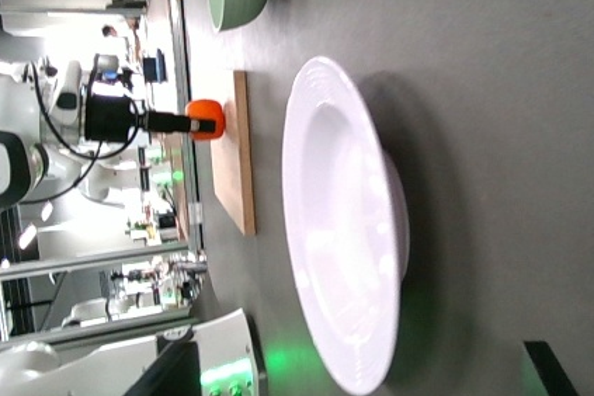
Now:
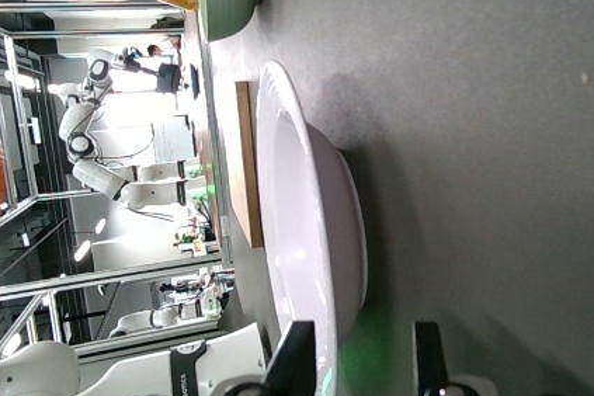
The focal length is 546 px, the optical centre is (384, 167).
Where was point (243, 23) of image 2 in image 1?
[255, 14]
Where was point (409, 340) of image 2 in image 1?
[460, 319]
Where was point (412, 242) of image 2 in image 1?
[468, 228]
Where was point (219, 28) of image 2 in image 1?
[233, 18]
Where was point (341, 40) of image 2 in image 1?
[390, 40]
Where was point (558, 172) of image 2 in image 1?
out of view
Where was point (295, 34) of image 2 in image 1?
[323, 29]
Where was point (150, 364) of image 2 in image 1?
[135, 350]
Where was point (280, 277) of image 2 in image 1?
[304, 262]
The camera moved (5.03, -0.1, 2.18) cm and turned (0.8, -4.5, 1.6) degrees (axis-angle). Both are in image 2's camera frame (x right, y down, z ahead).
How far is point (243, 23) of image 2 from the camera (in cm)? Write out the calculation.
In image 1: (255, 14)
Lens distortion: small
Corrected for the turn = (255, 14) rotated by (-0.8, 4.5, -1.6) degrees = (296, 27)
Shift in x = 296 − 243 = 53 px
Pixels from centre = 296 − 384 = -88 px
Depth = (focal length × move right − pixels from centre × move ahead) ÷ shift = (546 × 5.03 − (-88) × 2.18) ÷ 53 = (2746.38 − (-191.84)) ÷ 53 = 2938.22 ÷ 53 = 55.4 cm
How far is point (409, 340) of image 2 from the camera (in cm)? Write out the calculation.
In image 1: (460, 319)
Lens distortion: small
Corrected for the turn = (460, 319) rotated by (-0.8, 4.5, -1.6) degrees = (509, 327)
Shift in x = 509 − 409 = 100 px
Pixels from centre = 509 − 384 = 125 px
Depth = (focal length × move right − pixels from centre × move ahead) ÷ shift = (546 × 5.03 − 125 × 2.18) ÷ 100 = (2746.38 − 272.5) ÷ 100 = 2473.88 ÷ 100 = 24.7 cm
